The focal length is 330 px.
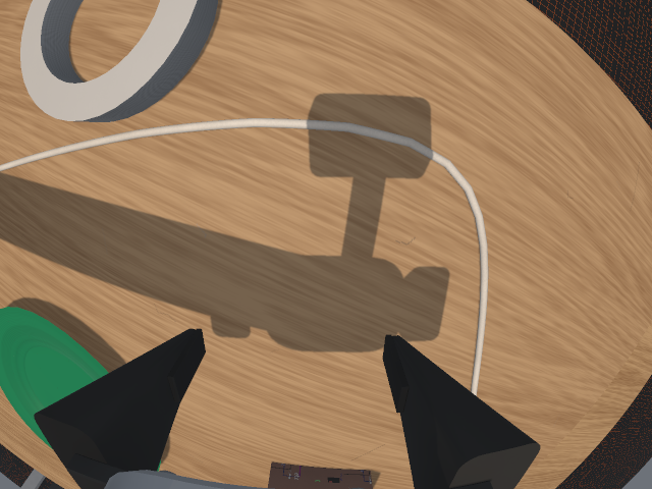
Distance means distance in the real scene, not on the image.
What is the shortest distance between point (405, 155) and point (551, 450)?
11.69 inches

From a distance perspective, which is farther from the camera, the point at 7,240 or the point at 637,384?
the point at 637,384

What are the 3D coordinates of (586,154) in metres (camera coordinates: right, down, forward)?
(0.147, -0.051, 0.141)

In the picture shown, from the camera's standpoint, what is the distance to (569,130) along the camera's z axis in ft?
0.453

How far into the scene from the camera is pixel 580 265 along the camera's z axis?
0.526 feet

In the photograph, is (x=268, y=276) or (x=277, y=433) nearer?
(x=268, y=276)

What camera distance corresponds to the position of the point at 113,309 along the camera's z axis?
0.167 m

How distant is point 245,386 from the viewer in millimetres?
181

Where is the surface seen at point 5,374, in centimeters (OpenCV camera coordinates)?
(-27.8, 11.3, 17.4)

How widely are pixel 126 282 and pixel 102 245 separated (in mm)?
26

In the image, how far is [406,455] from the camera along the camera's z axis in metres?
0.202

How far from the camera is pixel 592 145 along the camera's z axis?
0.140m

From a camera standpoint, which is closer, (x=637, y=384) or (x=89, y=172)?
(x=89, y=172)

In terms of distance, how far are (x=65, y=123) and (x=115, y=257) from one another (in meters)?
0.082

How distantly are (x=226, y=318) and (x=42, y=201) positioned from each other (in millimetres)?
137

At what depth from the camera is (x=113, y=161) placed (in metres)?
0.143

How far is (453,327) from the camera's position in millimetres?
170
